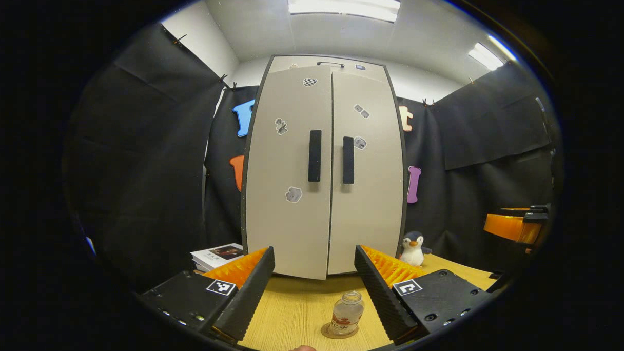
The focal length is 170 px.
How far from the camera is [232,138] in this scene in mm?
1068

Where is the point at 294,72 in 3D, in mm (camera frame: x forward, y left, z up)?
(483, 67, 423)

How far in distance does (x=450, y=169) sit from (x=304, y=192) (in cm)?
111.2

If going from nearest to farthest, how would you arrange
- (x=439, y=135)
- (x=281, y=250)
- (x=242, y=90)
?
(x=281, y=250) → (x=439, y=135) → (x=242, y=90)

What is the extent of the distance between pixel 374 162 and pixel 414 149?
0.75 meters

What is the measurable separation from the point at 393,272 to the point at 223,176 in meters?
1.15

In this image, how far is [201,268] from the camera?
0.45 meters

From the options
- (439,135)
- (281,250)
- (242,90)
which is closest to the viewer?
(281,250)

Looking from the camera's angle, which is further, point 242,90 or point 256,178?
point 242,90

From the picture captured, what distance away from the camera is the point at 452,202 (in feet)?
2.77

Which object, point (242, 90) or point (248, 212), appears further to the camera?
point (242, 90)

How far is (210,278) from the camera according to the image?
0.222ft

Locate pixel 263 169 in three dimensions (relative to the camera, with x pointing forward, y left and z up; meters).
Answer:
(0.438, 0.134, 0.018)

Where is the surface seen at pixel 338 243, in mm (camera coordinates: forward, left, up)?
(418, -73, -215)

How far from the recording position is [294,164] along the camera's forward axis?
432 mm

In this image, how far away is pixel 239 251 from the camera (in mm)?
659

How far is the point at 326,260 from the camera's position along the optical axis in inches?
15.76

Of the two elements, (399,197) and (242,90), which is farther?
(242,90)

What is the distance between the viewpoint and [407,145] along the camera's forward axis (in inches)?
38.57

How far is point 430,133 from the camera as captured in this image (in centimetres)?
94.1

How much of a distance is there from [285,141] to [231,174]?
757 mm

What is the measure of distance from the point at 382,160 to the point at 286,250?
0.41 metres

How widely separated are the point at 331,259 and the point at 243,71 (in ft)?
7.95
